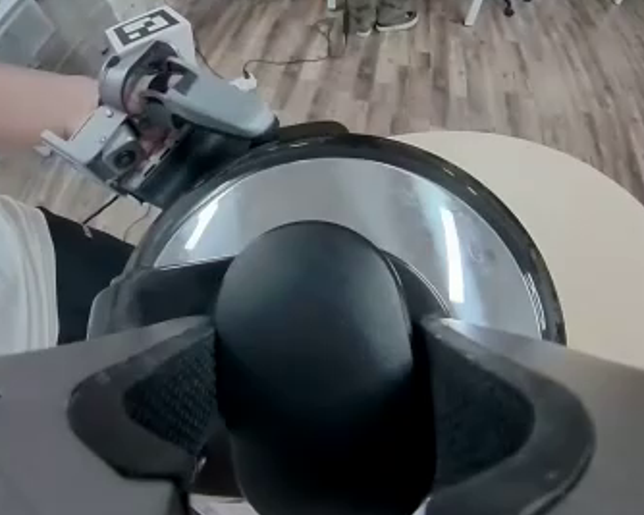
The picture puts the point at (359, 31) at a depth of 134.8 cm.
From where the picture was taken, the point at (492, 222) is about 12.7 cm away.
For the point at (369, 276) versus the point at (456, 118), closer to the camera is the point at (369, 276).
